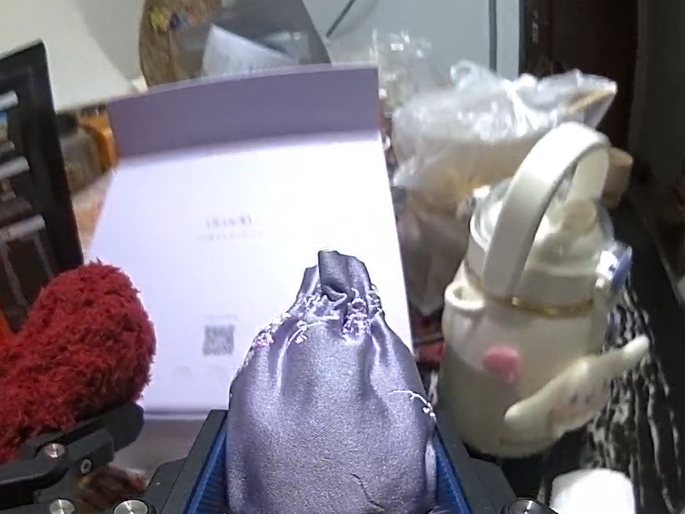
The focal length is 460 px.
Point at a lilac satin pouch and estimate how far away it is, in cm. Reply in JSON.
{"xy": [331, 421], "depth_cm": 10.2}
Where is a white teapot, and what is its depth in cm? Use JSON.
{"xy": [524, 373], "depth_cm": 21.3}
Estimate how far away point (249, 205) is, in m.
0.320
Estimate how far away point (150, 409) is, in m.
0.249
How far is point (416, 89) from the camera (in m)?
0.574
